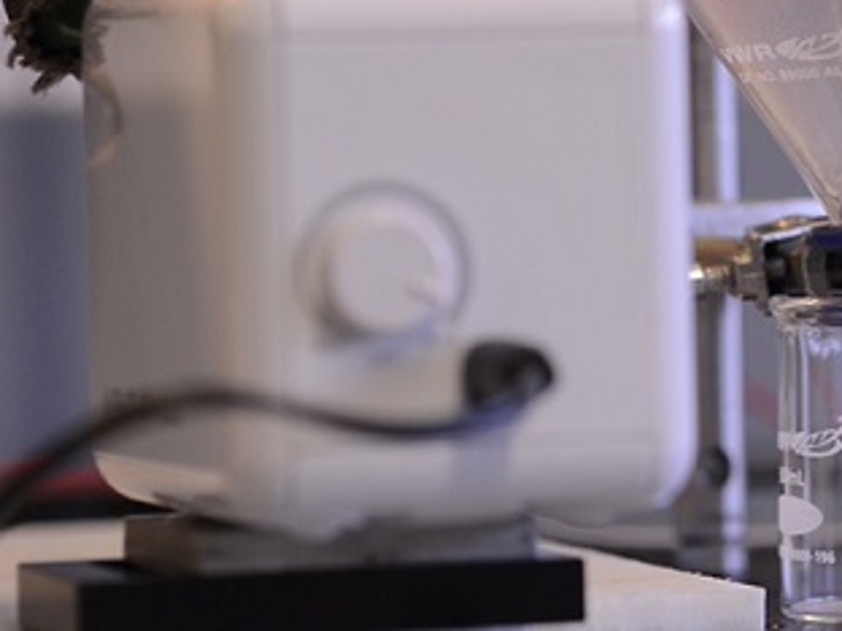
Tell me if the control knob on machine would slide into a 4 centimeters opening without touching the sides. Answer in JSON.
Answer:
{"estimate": true}
